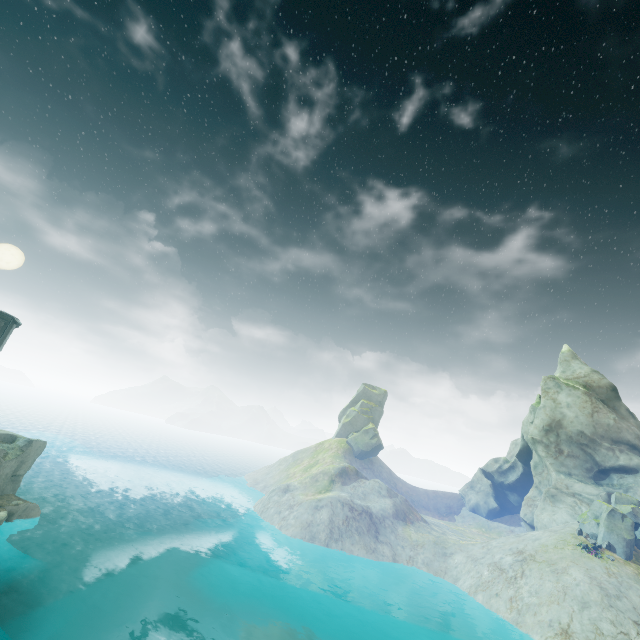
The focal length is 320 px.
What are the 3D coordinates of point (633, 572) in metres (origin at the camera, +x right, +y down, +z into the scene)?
(27.29, 21.98, 27.86)

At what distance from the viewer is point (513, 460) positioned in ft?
195

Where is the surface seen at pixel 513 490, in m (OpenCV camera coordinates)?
(34.77, 30.64, 57.50)

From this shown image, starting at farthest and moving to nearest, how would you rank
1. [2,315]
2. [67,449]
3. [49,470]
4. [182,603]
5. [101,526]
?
[67,449] > [49,470] > [101,526] > [182,603] > [2,315]

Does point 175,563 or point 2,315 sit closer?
point 2,315

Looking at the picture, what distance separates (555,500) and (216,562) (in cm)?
3961

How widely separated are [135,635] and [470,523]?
51135 millimetres

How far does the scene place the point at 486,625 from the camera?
27.2 m

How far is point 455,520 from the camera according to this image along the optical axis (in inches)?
2233

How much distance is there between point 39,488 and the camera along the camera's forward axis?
6078 cm

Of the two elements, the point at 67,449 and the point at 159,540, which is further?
the point at 67,449

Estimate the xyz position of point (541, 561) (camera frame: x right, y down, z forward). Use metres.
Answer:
(20.88, 22.77, 30.17)

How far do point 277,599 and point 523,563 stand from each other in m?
23.6

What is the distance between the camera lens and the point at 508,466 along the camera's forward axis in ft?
197

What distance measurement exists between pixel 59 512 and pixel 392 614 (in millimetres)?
50280

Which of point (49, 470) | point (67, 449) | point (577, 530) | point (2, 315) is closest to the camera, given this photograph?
point (2, 315)

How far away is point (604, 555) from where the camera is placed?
29.4 meters

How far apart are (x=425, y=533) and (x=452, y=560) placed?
5.79 m

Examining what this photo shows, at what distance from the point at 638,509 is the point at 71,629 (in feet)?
177

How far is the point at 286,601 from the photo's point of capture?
29.1 metres

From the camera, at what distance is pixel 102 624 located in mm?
27375

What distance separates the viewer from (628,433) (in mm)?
41781

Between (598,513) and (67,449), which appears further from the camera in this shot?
(67,449)
